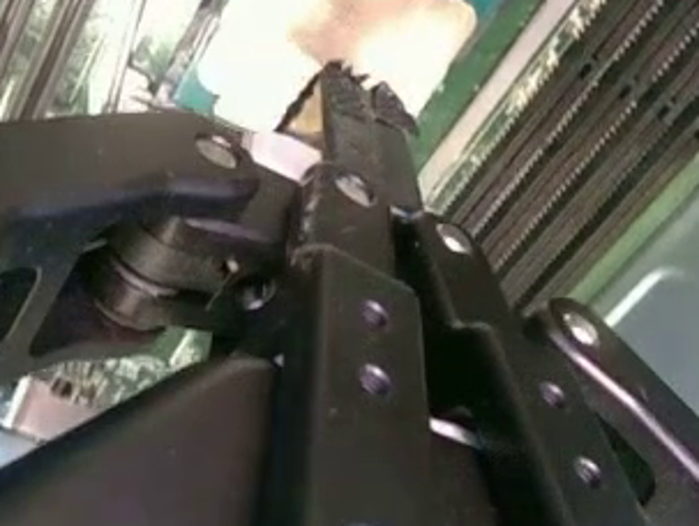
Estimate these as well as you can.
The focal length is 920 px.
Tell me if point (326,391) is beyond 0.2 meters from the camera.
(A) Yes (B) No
B
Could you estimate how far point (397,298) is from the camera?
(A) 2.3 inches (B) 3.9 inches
B
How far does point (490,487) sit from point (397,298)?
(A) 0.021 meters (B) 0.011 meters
A
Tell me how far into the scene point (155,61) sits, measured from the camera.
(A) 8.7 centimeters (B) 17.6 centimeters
B
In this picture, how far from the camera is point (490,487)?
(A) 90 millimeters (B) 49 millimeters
A
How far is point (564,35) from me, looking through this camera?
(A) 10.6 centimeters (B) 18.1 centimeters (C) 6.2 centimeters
B
